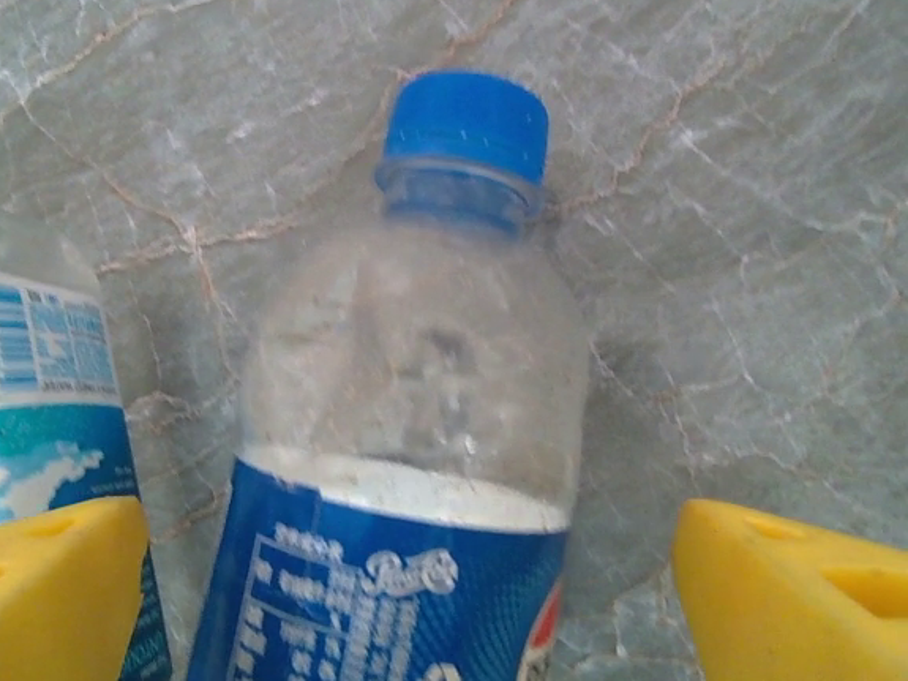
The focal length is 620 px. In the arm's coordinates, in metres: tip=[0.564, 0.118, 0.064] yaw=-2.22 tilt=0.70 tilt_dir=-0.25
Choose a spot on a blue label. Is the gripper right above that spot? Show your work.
Blue label: at (327, 590)
Spot straight below the gripper: (411, 529)
Error right in the picture: about -0.006 m
Error up in the picture: about -0.006 m
Picture right, in the arm's axes = (cos(yaw), sin(yaw)) = (cos(-2.22), sin(-2.22)) = (-0.605, -0.797)
Picture up, in the arm's axes = (-sin(yaw), cos(yaw)) = (0.797, -0.605)
Move = error right * picture right + error up * picture up = -0.006 * (-0.605, -0.797) + (-0.006) * (0.797, -0.605) = (-0.001, 0.008) m
Target = tip + move = (0.564, 0.118) + (-0.001, 0.008) = (0.563, 0.126) m
Distance to move = sqrt((-0.001)^2 + 0.008^2) = 0.008 m
Lined up (within 0.02 m)? 0.008 < 0.02, so yes
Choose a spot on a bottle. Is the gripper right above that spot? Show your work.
Bottle: at (405, 482)
Spot straight below the gripper: (411, 529)
Error right in the picture: about 0.004 m
Error up in the picture: about 0.008 m
Picture right, in the arm's axes = (cos(yaw), sin(yaw)) = (cos(-2.22), sin(-2.22)) = (-0.605, -0.797)
Picture up, in the arm's axes = (-sin(yaw), cos(yaw)) = (0.797, -0.605)
Move = error right * picture right + error up * picture up = 0.004 * (-0.605, -0.797) + 0.008 * (0.797, -0.605) = (0.004, -0.008) m
Target = tip + move = (0.564, 0.118) + (0.004, -0.008) = (0.568, 0.110) m
Distance to move = sqrt(0.004^2 + (-0.008)^2) = 0.009 m
Lined up (within 0.02 m)? 0.009 < 0.02, so yes
